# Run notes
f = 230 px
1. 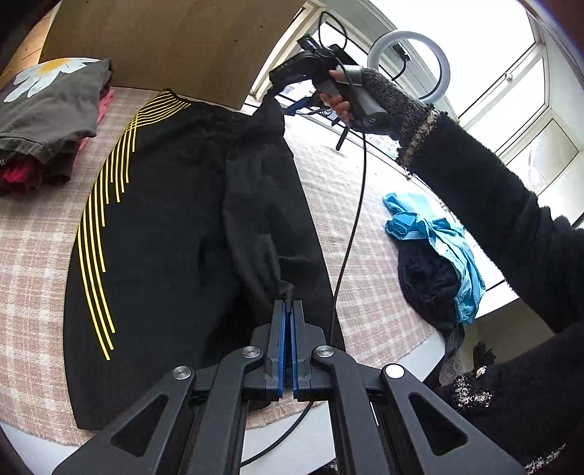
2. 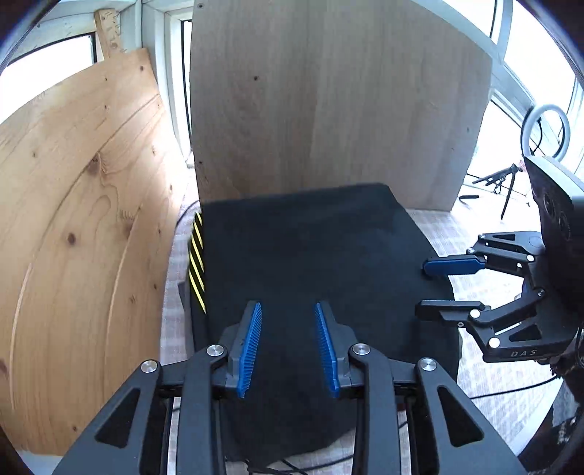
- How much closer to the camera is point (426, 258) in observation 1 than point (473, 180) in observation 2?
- 3.5 in
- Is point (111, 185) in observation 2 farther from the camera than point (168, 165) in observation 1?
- no
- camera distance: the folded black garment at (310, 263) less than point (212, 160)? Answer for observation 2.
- yes
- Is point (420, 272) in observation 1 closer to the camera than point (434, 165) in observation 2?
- no
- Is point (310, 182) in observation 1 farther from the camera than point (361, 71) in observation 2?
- yes
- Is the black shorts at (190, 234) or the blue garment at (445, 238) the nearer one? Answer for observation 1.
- the black shorts
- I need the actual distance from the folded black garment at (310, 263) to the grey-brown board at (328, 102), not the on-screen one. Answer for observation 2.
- 8.9 in
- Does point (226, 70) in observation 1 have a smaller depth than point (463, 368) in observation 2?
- no
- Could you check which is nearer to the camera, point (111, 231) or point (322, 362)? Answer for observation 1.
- point (322, 362)
